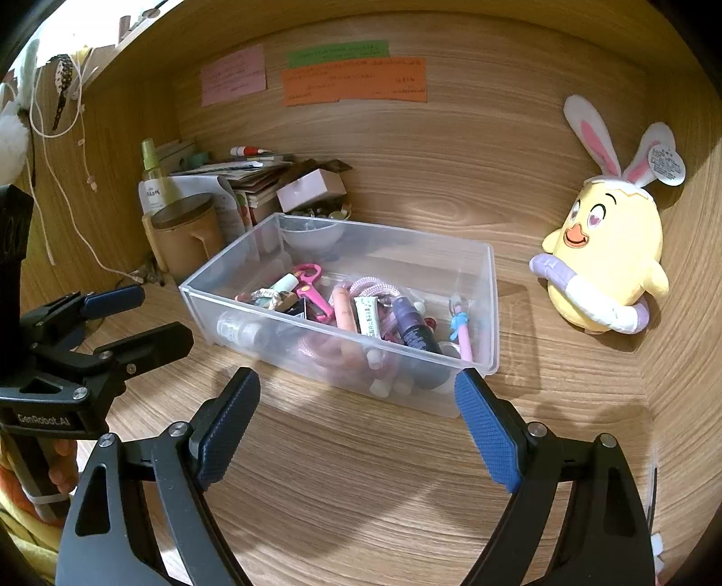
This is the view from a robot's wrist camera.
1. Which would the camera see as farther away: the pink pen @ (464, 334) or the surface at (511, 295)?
The surface at (511, 295) is the more distant one.
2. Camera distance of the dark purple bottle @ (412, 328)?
21.0 cm, roughly.
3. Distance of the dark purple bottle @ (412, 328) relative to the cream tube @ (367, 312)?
I get 4.4 cm.
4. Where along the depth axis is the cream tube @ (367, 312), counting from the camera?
Depth: 23.5 cm.
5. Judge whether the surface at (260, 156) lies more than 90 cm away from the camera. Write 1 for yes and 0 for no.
0
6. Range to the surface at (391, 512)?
Maybe 14.3 cm.
